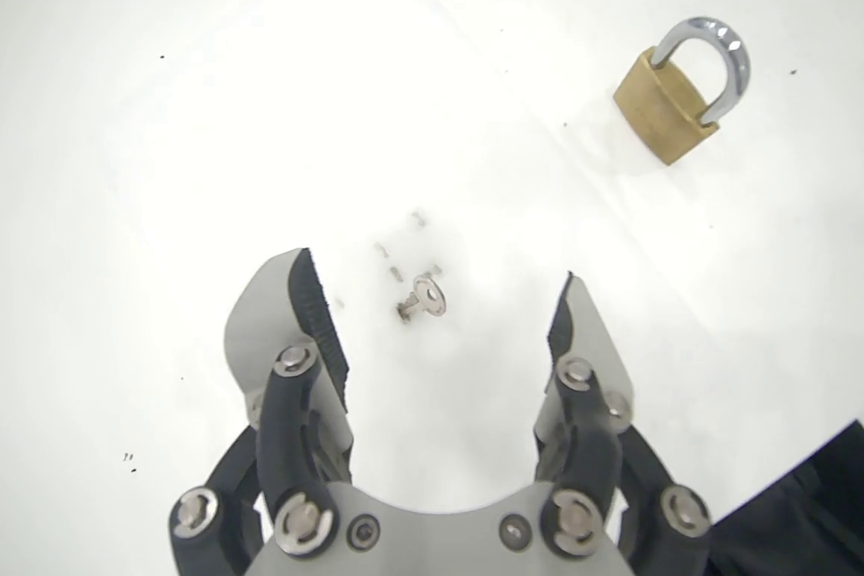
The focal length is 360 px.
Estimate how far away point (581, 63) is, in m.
0.18
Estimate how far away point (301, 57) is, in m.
0.19
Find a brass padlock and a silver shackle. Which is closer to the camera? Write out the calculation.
Brass padlock: at (665, 109), depth: about 14.9 cm
Silver shackle: at (707, 30), depth: about 11.3 cm
Depths: 11.3 < 14.9
Closer: silver shackle
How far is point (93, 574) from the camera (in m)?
0.18
